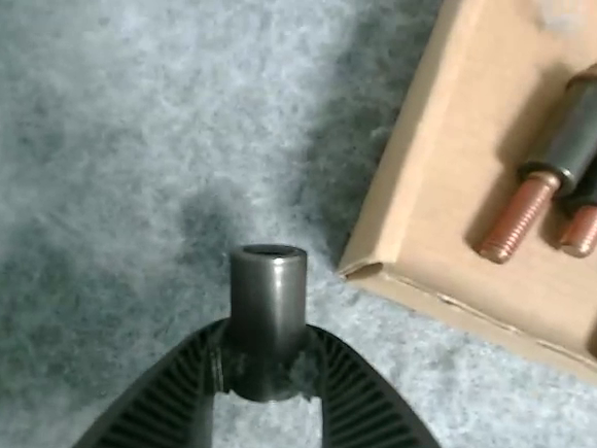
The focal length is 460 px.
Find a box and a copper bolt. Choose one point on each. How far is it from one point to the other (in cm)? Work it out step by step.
Box: at (497, 67), depth ~ 15.9 cm
Copper bolt: at (533, 195), depth ~ 14.1 cm
Gap in the image plane ~ 4.6 cm
Depth gap = 15.9 - 14.1 = 1.8 cm
Total distance = sqrt(gap in the image plane**2 + depth gap**2) = sqrt(4.6**2 + 1.8**2) = 4.9 cm
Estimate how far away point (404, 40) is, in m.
0.159
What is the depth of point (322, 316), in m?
0.139
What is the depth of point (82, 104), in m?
0.141
